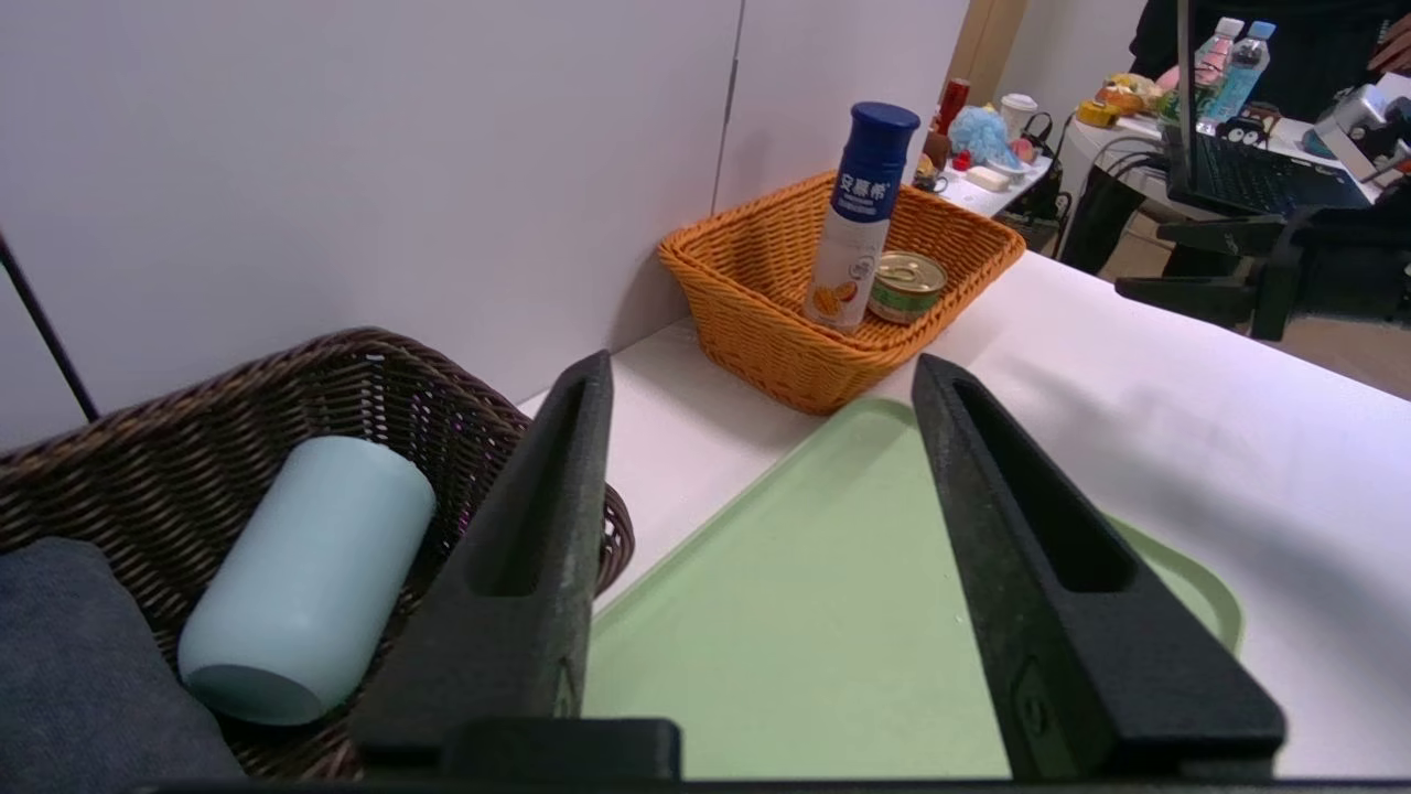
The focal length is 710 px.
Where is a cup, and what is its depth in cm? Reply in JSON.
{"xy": [310, 575], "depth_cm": 28.0}
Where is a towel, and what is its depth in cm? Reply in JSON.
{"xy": [77, 674], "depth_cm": 24.0}
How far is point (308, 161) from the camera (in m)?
0.299
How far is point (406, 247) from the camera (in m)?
0.358
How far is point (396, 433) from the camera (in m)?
0.368
